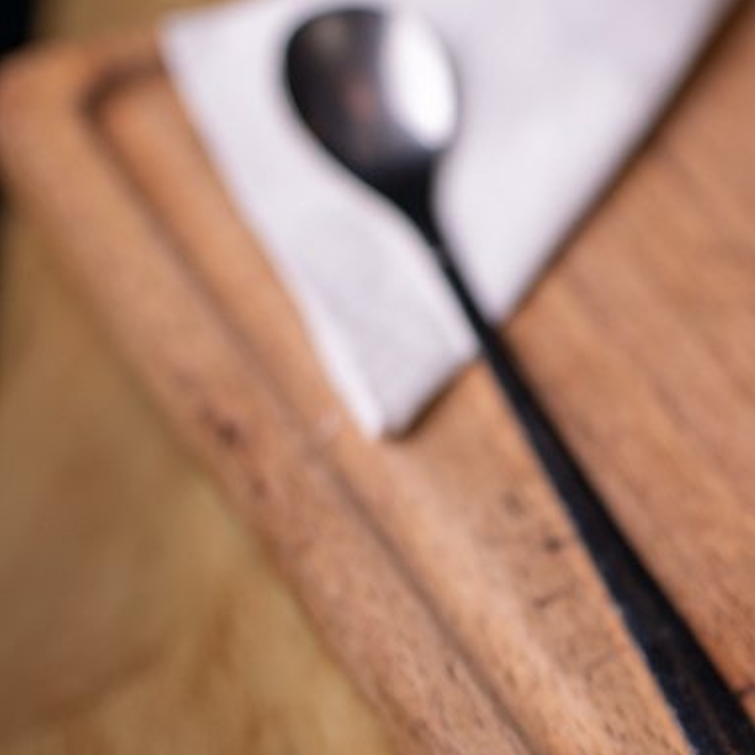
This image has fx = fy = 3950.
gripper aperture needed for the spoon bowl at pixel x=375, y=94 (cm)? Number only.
2.6

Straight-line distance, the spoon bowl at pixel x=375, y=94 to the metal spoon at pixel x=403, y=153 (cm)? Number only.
1.0

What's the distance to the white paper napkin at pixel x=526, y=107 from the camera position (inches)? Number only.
20.2

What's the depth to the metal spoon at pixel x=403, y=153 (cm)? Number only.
50.4

